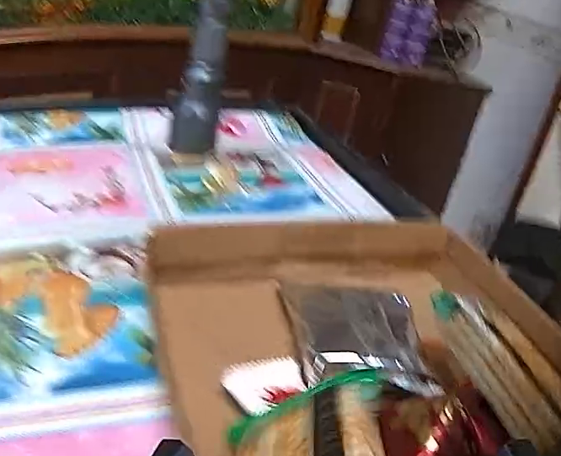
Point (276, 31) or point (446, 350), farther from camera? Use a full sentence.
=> When point (276, 31) and point (446, 350) are compared by camera distance, the farther is point (276, 31).
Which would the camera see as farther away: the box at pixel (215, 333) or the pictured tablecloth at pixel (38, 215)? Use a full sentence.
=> In terms of distance to the camera, between the box at pixel (215, 333) and the pictured tablecloth at pixel (38, 215) the larger belongs to the pictured tablecloth.
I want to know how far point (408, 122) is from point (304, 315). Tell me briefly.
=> From point (408, 122) to point (304, 315) it is 131.6 cm.
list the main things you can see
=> open cardboard box, packets and bags, patterned tablecloth, dark grey post, wooden cabinets
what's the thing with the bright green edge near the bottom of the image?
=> It looks like a clear plastic bag with a green strip along its top, with something tan and dark inside.
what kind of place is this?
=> indoors, a room with dark wooden cabinets
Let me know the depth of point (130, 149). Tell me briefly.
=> The picture puts point (130, 149) at a depth of 45.2 cm.
